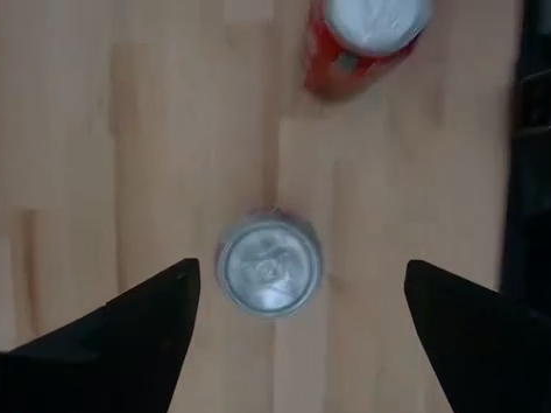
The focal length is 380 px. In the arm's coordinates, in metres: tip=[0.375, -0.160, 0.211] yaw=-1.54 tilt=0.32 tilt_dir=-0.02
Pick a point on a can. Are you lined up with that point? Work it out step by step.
Can: pixel (267, 258)
Where the gripper would land: (288, 244)
Gap right in the image ≈ -0.011 m
Gap up in the image ≈ -0.008 m
Image right, in the arm's axes = (cos(yaw), sin(yaw)) = (cos(-1.54), sin(-1.54)) = (0.031, -1.000)
Image up, in the arm's axes = (-sin(yaw), cos(yaw)) = (1.000, 0.031)
Move = gap right × image right + gap up × image up = -0.011 × (0.031, -1.000) + (-0.008) × (1.000, 0.031) = (-0.008, 0.011) m
New position = tip + move = (0.375, -0.160) + (-0.008, 0.011) = (0.367, -0.149) m
Length of the move = √((-0.008)² + 0.011²) = 0.014 m
Lined up (within 0.02 m)? 0.014 < 0.02, so yes
